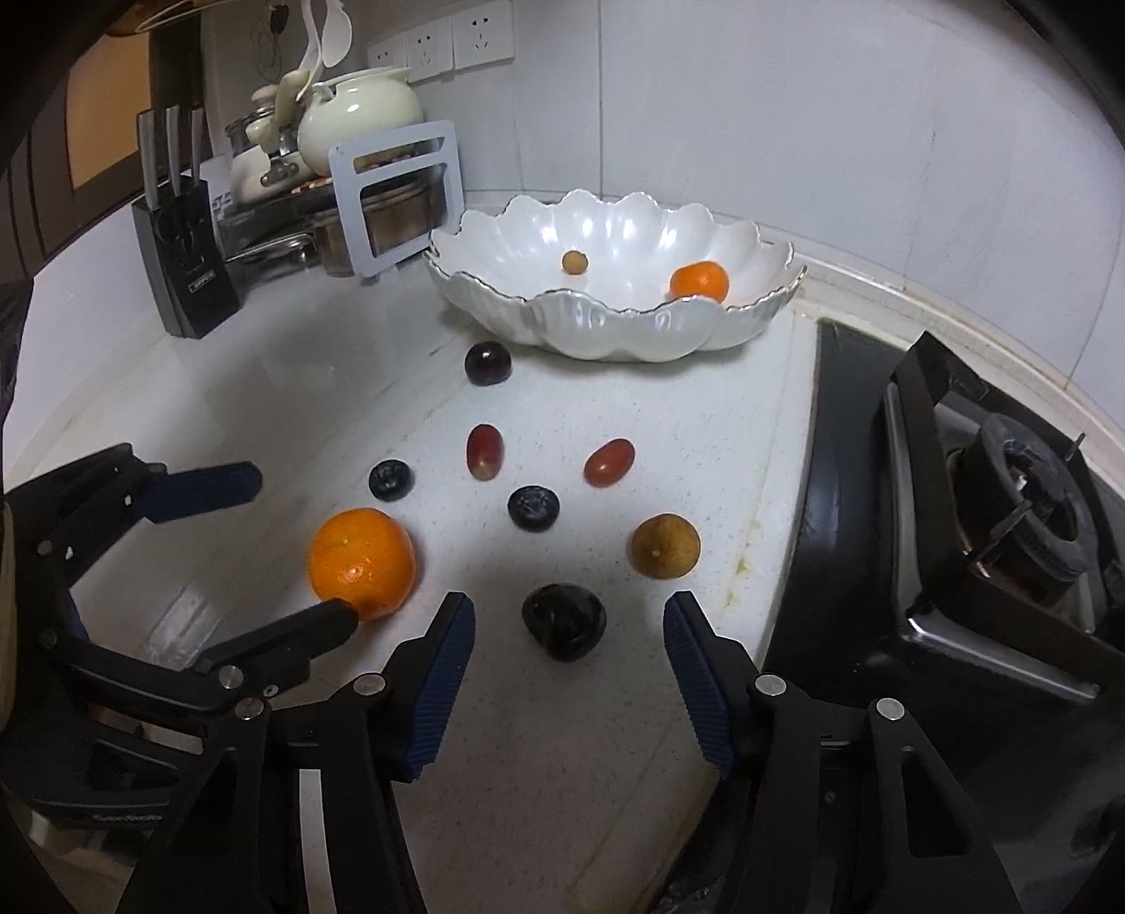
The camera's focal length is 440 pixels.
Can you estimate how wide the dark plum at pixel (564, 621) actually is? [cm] 2.6 cm.
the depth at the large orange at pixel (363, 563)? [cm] 14.4 cm.
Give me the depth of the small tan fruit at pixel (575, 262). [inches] 13.9 in.
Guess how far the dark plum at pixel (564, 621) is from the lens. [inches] 5.6 in.
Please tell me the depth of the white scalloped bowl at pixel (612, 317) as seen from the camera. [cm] 20.3 cm.
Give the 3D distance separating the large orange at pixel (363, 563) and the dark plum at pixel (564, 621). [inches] 3.0 in.
